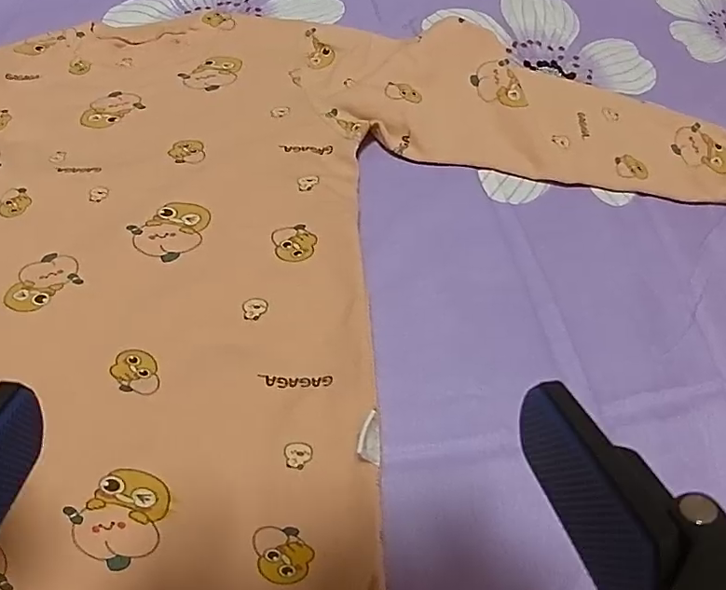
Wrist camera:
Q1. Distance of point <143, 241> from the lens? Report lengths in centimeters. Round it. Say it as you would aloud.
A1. Thirty-one centimetres

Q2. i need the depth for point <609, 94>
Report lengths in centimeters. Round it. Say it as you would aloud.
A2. Forty-one centimetres

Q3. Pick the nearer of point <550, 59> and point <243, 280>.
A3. Point <243, 280>

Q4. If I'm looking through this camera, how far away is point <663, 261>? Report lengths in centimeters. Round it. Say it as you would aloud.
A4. Thirty-two centimetres

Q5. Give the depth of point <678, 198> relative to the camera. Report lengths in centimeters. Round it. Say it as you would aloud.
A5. Thirty-five centimetres

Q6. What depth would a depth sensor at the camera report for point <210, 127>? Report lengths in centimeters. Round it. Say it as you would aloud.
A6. Thirty-seven centimetres

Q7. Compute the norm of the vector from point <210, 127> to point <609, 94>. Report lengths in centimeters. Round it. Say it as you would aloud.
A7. Thirty-one centimetres

